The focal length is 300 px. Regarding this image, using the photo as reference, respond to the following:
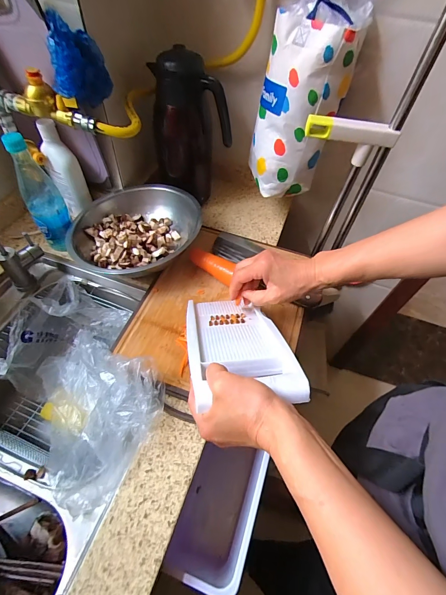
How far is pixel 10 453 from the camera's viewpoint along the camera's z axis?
449mm

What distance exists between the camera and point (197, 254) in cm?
59.3

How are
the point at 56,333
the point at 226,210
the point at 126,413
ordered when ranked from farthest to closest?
the point at 226,210 > the point at 56,333 > the point at 126,413

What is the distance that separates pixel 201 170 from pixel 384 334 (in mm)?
1176

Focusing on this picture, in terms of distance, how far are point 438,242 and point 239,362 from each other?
0.269 m

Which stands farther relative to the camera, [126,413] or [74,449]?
[74,449]

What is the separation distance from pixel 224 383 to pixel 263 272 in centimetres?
18.8

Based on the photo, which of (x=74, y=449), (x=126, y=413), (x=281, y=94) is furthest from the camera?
(x=281, y=94)

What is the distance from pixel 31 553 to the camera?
1.647 feet

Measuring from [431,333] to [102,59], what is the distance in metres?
1.615

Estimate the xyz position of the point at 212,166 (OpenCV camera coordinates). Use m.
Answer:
(-0.027, -0.333, 0.765)

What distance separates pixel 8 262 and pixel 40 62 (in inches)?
13.08

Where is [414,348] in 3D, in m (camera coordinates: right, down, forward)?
(0.915, 0.243, 1.434)

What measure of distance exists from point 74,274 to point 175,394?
13.96 inches

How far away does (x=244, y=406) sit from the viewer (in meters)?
0.272

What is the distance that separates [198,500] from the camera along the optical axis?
1.843ft

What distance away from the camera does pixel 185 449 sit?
0.432 metres

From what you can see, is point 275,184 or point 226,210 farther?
point 226,210

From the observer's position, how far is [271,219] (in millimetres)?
732

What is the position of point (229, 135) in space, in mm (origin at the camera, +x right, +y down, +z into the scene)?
(13, -322, 598)

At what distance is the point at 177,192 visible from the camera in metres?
0.646

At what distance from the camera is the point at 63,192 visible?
63.3cm

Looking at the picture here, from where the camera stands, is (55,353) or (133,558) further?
(55,353)
